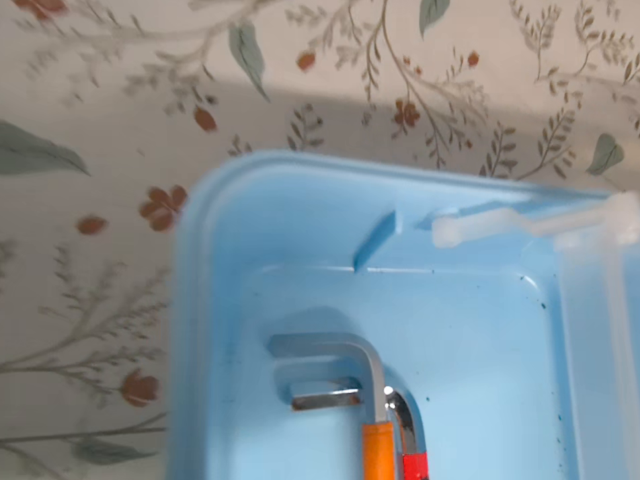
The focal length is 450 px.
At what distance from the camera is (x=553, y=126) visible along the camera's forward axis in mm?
228

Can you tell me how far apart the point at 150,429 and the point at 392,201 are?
11.0 centimetres

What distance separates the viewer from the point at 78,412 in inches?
6.55

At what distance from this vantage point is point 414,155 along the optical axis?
0.21 m

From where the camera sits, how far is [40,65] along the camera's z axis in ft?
0.65

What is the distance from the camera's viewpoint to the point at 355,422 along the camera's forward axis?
17.2cm

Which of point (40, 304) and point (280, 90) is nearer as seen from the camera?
point (40, 304)

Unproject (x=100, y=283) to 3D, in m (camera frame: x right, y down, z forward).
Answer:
(-0.071, 0.015, 0.178)

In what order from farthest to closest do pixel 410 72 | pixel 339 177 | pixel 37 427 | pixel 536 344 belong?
pixel 410 72 → pixel 536 344 → pixel 37 427 → pixel 339 177

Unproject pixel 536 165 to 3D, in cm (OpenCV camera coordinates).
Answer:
(11.2, -3.7, 21.9)

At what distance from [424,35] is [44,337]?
19.5 cm

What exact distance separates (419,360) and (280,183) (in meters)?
0.10

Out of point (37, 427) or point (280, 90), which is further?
point (280, 90)

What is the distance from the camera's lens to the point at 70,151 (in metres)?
0.19

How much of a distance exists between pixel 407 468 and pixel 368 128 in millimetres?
136

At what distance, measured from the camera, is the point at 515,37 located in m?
0.24

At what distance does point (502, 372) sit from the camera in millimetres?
185

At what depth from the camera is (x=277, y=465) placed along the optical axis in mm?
165

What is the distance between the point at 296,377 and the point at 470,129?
137 millimetres

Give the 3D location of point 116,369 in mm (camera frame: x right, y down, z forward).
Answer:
(-65, 42, 171)

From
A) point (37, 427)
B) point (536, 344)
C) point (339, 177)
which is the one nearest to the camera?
point (339, 177)

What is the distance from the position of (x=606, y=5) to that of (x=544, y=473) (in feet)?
0.85
